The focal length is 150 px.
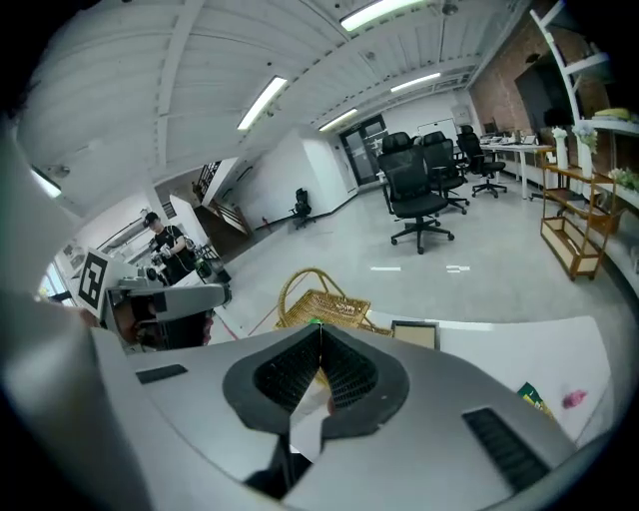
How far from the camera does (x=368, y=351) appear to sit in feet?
0.246

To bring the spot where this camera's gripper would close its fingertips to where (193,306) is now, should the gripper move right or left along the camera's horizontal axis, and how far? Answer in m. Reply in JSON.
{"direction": "left", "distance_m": 0.120}

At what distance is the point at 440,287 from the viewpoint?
91.3cm

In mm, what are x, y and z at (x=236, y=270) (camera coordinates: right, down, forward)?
(-2018, 474, 3262)

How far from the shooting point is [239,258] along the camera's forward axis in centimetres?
337.5

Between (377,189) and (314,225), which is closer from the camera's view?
(314,225)

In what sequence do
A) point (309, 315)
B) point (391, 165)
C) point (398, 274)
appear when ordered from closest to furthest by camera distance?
1. point (309, 315)
2. point (398, 274)
3. point (391, 165)

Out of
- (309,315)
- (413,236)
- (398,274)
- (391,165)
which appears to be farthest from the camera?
(413,236)

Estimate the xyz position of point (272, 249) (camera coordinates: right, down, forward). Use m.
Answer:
(-1.260, -0.047, 3.709)

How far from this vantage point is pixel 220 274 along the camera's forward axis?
287.5 cm

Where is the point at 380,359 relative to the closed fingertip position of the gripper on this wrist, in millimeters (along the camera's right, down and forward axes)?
(39, 7, -37)

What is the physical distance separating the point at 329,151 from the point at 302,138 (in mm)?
1303

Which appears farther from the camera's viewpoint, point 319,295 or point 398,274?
point 398,274

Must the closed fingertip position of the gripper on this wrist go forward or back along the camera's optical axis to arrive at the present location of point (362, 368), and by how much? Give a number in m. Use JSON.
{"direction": "back", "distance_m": 0.035}

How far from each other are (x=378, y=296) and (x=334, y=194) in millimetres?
4212

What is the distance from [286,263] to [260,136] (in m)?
3.429

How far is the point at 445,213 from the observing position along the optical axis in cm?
176.1

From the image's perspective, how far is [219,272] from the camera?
2.901 m

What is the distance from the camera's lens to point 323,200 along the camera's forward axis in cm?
435.9

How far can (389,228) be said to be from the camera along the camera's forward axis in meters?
2.087

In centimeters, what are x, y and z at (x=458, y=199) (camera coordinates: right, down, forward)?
(201.9, -76.5, 171.8)

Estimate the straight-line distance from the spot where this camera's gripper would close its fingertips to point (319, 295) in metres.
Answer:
0.316

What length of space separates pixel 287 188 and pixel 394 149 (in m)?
3.964

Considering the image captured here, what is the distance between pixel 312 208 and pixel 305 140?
206.4 cm

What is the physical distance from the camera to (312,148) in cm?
403.2

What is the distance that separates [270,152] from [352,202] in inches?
125.96
